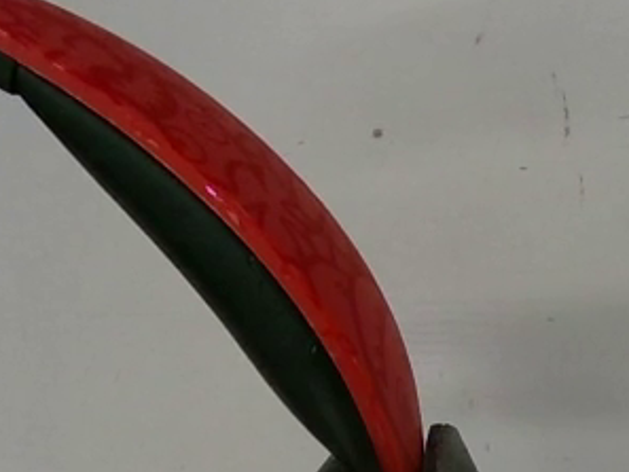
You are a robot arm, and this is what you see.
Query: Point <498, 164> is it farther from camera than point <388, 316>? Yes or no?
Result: yes
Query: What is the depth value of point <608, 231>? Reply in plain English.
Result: It's roughly 36.4 cm from the lens.
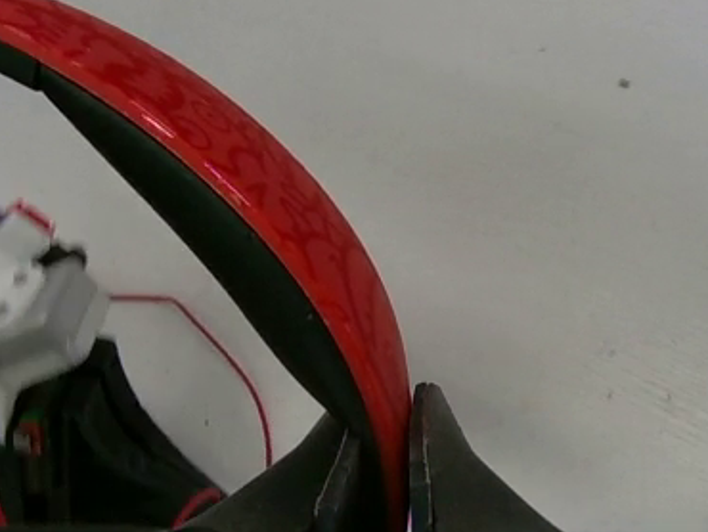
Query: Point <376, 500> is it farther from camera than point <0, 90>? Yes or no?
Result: no
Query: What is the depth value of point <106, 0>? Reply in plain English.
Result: It's roughly 61.8 cm from the lens.
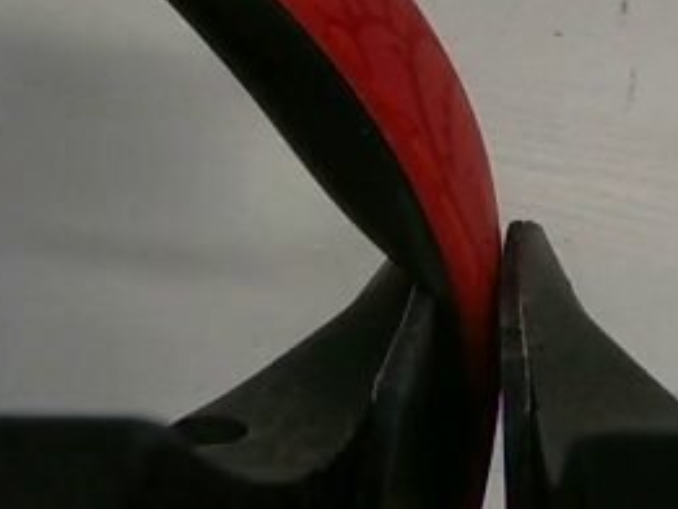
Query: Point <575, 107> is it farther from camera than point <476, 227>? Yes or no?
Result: yes
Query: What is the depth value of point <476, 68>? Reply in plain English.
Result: It's roughly 36.5 cm from the lens.
